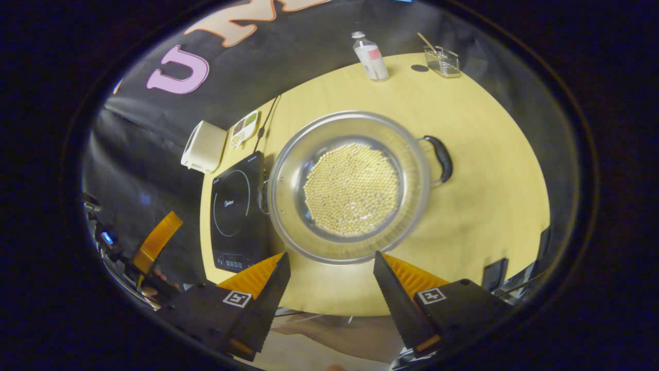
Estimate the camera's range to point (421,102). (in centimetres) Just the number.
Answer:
28.9
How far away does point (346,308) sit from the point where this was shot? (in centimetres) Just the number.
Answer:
25.3
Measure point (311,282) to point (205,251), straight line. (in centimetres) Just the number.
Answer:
59.5
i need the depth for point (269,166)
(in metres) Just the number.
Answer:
0.443
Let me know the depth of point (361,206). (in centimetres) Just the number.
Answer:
29.6
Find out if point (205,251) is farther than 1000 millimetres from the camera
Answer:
nope
